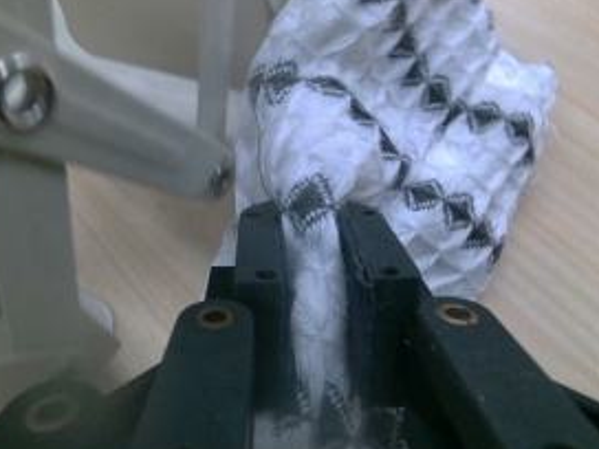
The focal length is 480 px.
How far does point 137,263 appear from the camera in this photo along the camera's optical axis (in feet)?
0.49

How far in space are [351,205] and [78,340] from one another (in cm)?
5.7

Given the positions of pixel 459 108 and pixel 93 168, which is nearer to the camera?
pixel 93 168

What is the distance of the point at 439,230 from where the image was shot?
0.11 meters

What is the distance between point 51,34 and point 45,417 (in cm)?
4.8

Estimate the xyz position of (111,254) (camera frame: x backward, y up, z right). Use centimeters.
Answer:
(-15.0, -1.0, -6.1)

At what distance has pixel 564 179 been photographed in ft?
0.53

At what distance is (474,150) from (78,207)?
0.413ft

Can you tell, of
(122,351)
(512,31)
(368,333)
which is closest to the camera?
(368,333)

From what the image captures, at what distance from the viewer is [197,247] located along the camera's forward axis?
0.494 ft

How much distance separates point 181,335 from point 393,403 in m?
0.04

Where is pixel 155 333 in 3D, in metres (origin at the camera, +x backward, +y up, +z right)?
(-0.137, -0.032, -0.042)

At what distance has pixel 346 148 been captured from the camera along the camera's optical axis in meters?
0.10

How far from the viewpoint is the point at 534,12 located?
200 millimetres

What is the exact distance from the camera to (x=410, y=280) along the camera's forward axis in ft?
0.25

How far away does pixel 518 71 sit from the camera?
0.499 ft

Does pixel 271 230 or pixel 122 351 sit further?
pixel 122 351

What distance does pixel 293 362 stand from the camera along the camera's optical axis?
0.269 ft

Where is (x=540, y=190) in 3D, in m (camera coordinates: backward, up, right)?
(-0.159, 0.011, 0.077)

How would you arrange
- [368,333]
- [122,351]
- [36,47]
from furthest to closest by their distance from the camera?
[122,351], [368,333], [36,47]

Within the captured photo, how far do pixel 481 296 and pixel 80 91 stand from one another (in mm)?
118

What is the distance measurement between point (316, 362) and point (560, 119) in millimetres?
140

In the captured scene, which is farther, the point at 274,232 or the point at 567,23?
the point at 567,23
